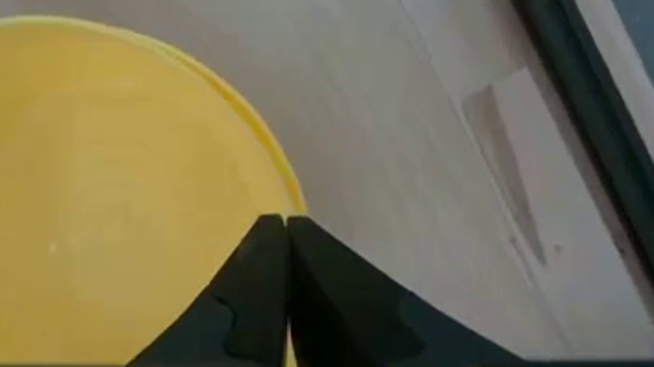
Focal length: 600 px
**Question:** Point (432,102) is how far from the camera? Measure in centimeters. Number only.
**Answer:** 18.4

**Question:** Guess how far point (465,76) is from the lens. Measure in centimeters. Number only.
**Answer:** 33.4

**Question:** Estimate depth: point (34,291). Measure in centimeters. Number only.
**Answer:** 16.2

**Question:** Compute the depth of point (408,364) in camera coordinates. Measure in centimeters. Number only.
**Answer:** 6.1

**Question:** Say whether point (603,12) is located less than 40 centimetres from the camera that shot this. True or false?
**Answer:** true

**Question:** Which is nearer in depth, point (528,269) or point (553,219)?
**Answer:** point (528,269)

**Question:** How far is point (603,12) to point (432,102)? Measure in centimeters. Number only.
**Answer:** 18.5

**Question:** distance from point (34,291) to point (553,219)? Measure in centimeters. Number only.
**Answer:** 27.7

